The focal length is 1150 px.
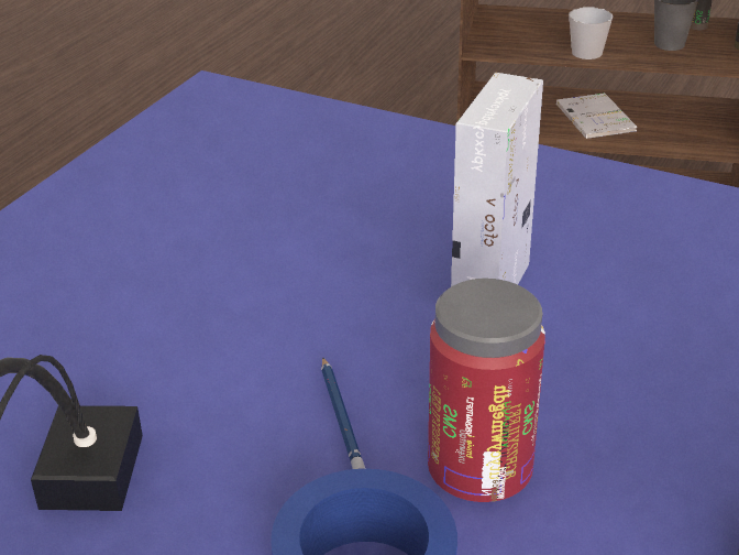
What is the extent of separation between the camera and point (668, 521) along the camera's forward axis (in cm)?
74.7

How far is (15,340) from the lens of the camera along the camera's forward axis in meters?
0.910

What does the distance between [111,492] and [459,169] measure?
337mm

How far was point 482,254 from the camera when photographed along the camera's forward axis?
34.83 inches

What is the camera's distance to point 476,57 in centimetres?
246.8

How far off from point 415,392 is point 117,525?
0.775ft

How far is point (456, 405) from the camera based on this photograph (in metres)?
0.714

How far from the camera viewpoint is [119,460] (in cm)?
75.4

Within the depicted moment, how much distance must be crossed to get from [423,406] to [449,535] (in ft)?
0.569

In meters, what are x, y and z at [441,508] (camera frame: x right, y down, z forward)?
(0.043, 0.138, 0.693)

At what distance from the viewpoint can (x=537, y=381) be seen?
2.352 ft

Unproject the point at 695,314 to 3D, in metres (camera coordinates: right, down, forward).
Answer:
(0.259, 0.029, 0.925)

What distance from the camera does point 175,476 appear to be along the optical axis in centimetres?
78.5

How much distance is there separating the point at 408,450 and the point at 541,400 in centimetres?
11.1

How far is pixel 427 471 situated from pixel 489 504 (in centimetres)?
5.0

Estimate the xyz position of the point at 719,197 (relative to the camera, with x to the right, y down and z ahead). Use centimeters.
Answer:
(32.1, -7.3, 106.8)

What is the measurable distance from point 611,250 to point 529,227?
9.2 cm

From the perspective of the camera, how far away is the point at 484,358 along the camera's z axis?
69.1cm
